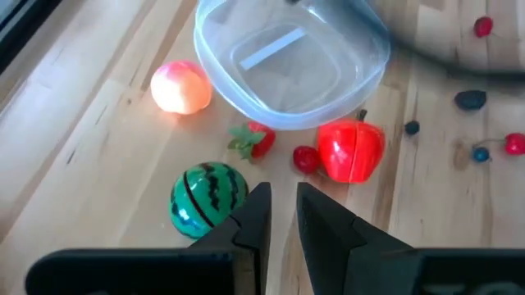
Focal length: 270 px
How broad is the glowing peach-coloured ball at (181, 85)? Answer: ~5.4 cm.
the strawberry at (254, 139), width Answer: ~3.9 cm.
Guess how far the glowing peach-coloured ball at (181, 85) is from the lens. Answer: ~23.2 cm.
What's the depth to the strawberry at (254, 139)? Answer: ~23.1 cm.
